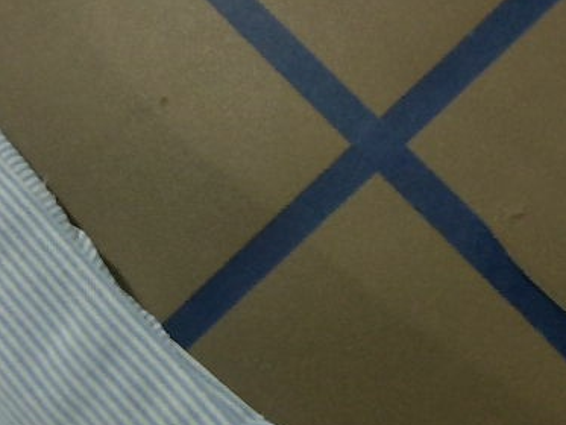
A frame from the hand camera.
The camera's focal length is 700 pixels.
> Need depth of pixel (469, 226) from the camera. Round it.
7 in
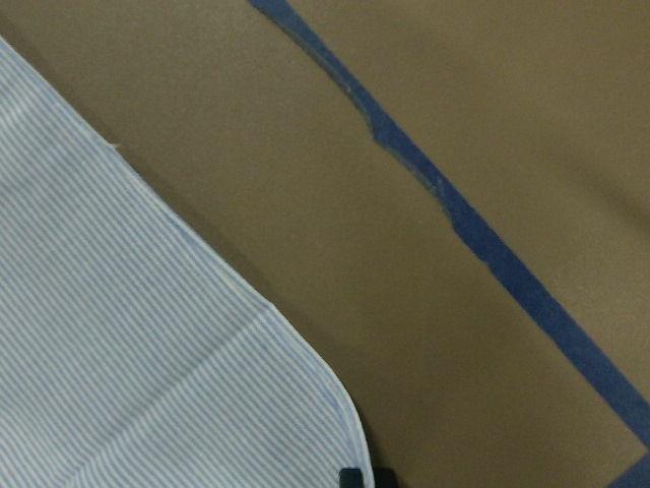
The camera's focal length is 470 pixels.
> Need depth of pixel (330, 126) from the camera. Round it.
6 in
